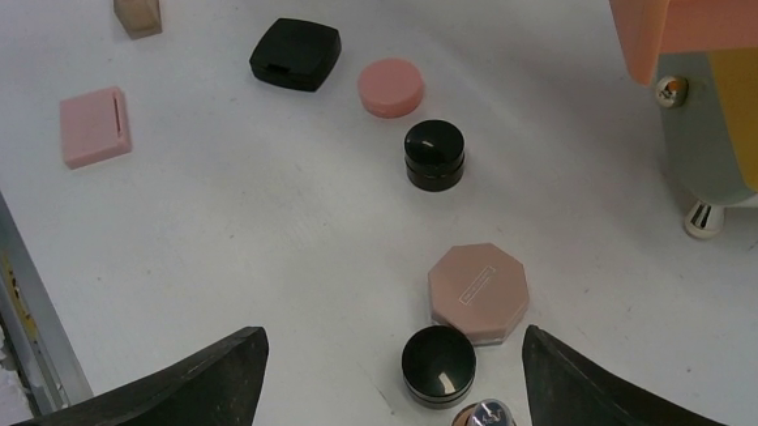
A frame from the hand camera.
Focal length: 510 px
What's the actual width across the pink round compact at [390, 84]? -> Roughly 5.4 centimetres
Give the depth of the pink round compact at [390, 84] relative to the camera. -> Roughly 43.2 centimetres
